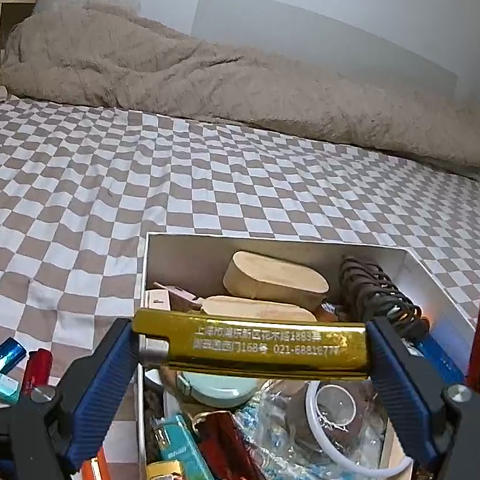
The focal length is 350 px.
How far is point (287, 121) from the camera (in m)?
0.961
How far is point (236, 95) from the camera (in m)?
0.939
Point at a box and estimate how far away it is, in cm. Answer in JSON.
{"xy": [192, 263], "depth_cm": 28.9}
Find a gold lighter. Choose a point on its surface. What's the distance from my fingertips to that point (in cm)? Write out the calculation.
Where the fingertips would meet: pixel (246, 322), depth ≈ 13.1 cm
Gold lighter: pixel (252, 348), depth ≈ 10.1 cm
Ahead = object depth − fingertip depth = 10.1 − 13.1 = -3.0 cm
Right of the fingertips ≈ 0.2 cm
Down from the fingertips ≈ 0.0 cm
Straight-line distance = √(ahead² + right² + down²) = √((-3.0)² + 0.2² + 0.0²) = 3.0 cm
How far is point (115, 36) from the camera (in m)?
0.812
